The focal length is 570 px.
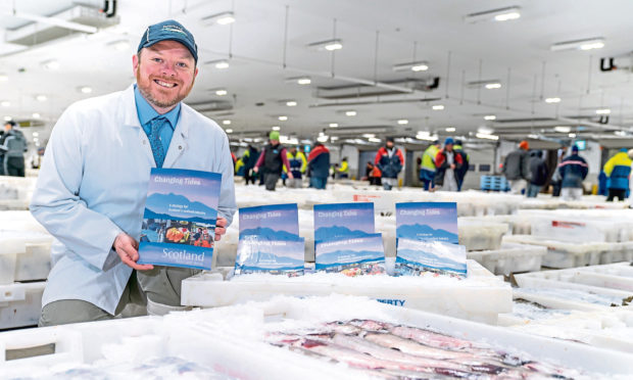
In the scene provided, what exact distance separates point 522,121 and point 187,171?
882 inches

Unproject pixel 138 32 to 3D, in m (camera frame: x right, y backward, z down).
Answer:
(-3.25, -10.48, -2.88)

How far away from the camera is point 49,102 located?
73.7 feet

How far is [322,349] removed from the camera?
109 cm

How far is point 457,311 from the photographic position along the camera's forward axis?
66.4 inches

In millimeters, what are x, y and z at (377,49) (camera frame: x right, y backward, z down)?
(1234, -11664, -2851)

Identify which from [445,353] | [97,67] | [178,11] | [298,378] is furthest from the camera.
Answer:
[97,67]

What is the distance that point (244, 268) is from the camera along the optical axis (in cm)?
178

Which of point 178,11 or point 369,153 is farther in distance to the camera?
point 369,153

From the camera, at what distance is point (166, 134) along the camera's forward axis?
188 centimetres

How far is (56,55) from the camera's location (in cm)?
1363

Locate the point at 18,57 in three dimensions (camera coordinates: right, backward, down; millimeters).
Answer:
(-7222, -13938, -3209)

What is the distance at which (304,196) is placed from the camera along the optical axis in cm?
626

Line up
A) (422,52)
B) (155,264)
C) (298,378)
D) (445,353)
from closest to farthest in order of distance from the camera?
(298,378), (445,353), (155,264), (422,52)

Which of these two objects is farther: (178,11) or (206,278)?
(178,11)

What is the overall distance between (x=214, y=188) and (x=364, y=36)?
962 centimetres

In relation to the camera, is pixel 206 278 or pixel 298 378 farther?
pixel 206 278

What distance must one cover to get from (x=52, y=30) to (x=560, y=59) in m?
9.91

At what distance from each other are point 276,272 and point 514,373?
2.94ft

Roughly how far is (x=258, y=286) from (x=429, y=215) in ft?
2.21

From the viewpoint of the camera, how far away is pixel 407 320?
1.39 meters

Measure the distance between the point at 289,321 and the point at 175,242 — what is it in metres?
0.41

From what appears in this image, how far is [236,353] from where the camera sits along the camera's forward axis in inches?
41.1
